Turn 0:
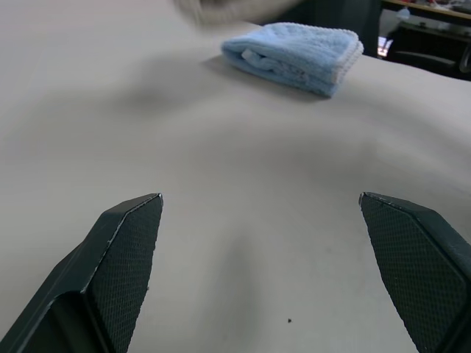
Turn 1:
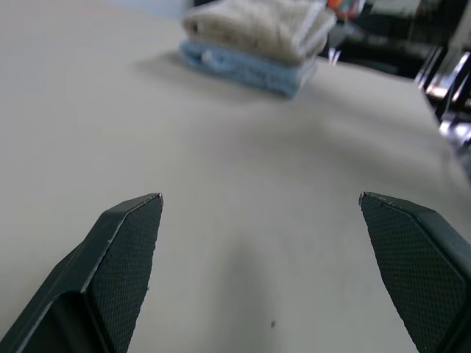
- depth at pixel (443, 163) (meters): 0.276
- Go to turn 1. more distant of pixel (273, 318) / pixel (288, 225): pixel (288, 225)
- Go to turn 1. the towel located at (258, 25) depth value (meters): 0.318
